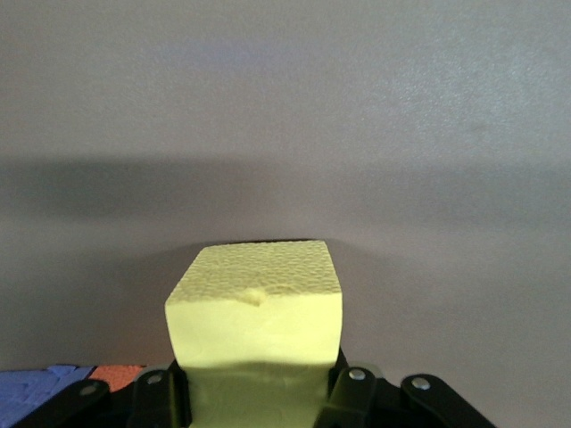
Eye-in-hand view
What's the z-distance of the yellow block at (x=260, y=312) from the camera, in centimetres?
10.9 centimetres
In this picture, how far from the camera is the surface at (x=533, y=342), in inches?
7.3 inches
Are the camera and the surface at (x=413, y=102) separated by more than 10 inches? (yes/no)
no
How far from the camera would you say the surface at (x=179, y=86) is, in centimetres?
16.2 centimetres
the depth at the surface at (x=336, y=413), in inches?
3.5 inches
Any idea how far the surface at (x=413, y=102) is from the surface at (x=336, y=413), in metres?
0.135 metres
